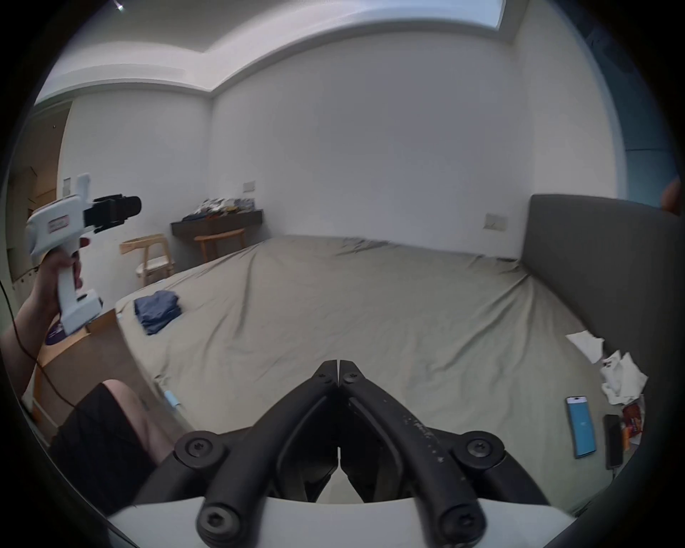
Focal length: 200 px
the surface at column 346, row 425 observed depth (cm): 7.6
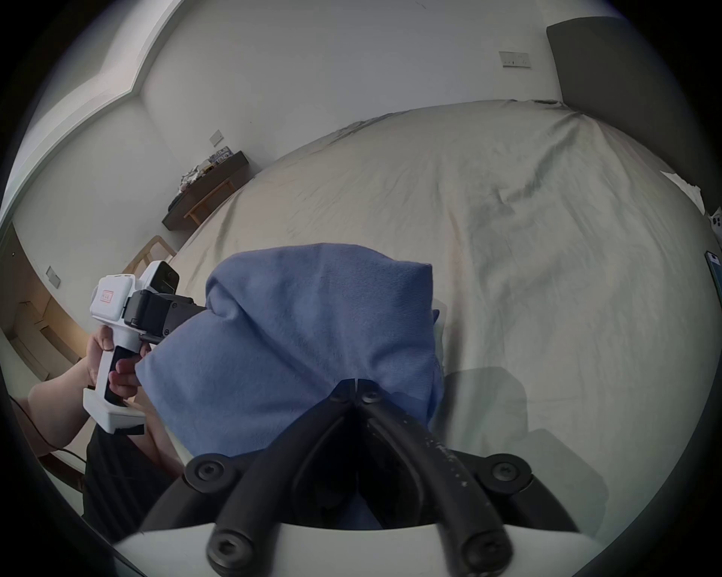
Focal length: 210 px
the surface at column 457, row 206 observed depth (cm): 19.3
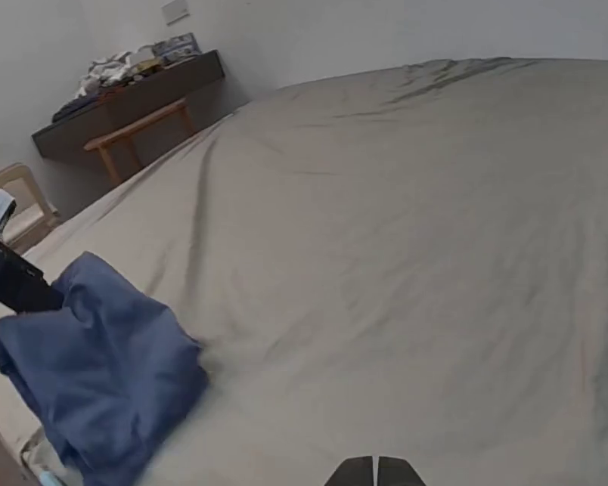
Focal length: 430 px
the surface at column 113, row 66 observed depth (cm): 189.6
